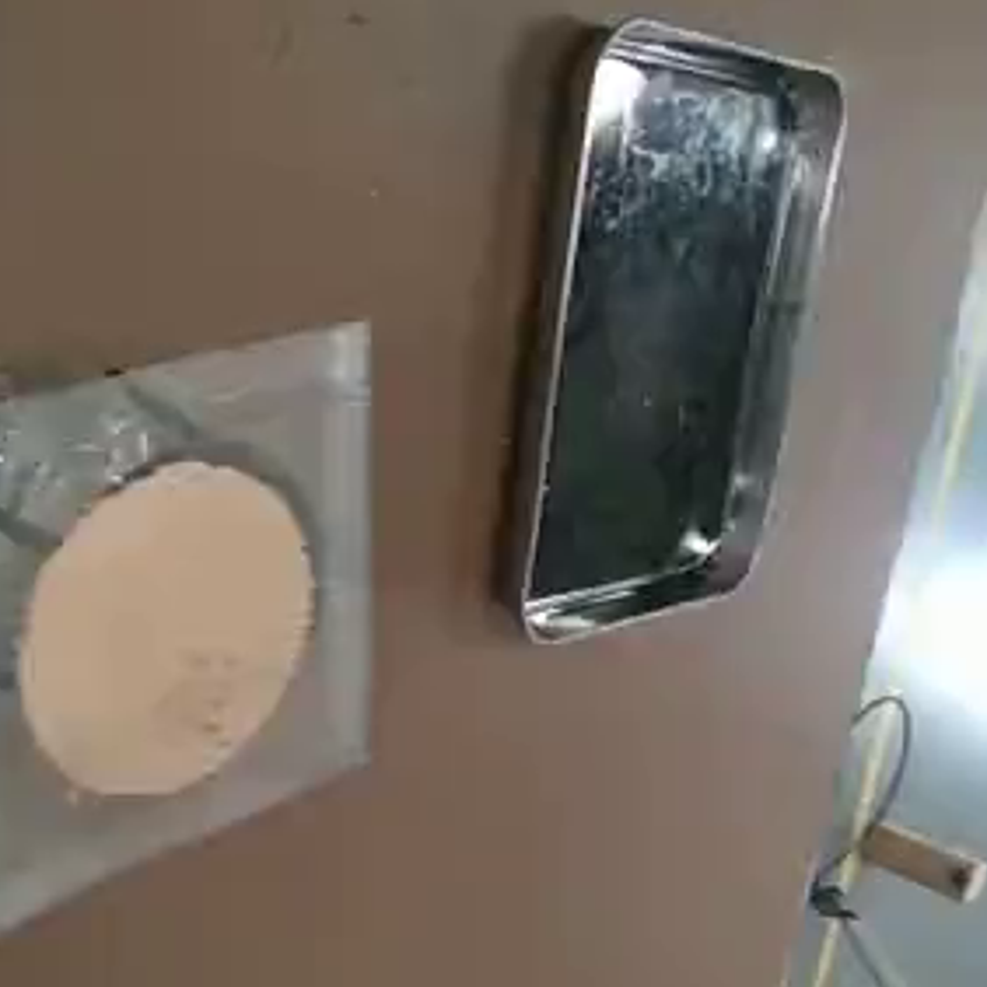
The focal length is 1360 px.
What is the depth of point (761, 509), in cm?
72.0
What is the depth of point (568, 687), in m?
0.681
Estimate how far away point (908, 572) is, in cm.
302.7
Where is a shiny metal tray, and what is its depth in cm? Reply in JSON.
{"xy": [701, 152], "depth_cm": 61.7}
